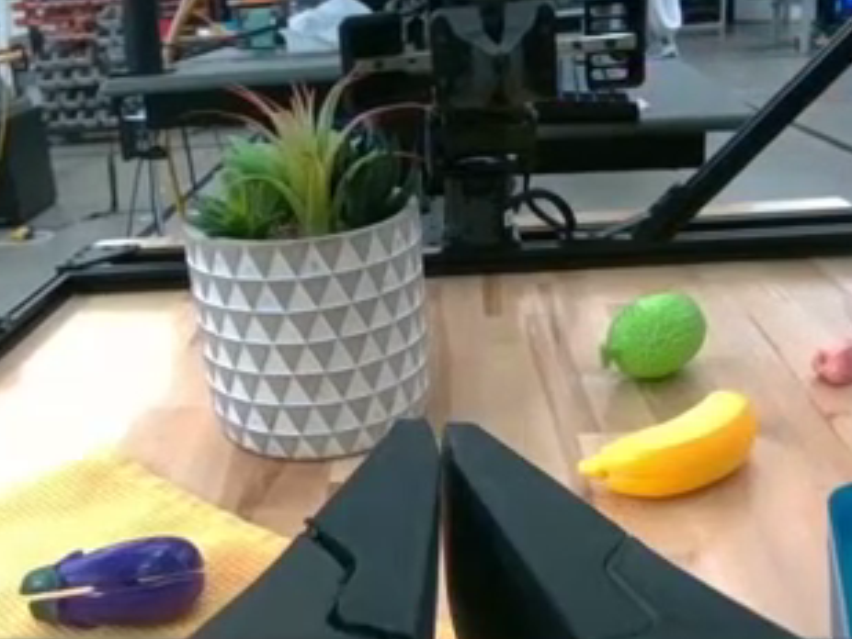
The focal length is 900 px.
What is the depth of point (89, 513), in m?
0.377
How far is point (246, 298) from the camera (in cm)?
40.9
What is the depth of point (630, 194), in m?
0.701
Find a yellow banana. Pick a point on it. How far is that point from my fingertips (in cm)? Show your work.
Where the fingertips would meet: pixel (438, 460), depth ≈ 11.0 cm
Yellow banana: pixel (687, 450), depth ≈ 36.0 cm
Forward = object depth − fingertip depth = 36.0 − 11.0 = 25.0 cm
Right of the fingertips ≈ 12.4 cm
Down from the fingertips ≈ 4.0 cm
Straight-line distance = √(forward² + right² + down²) = √(25.0² + 12.4² + 4.0²) = 28.2 cm
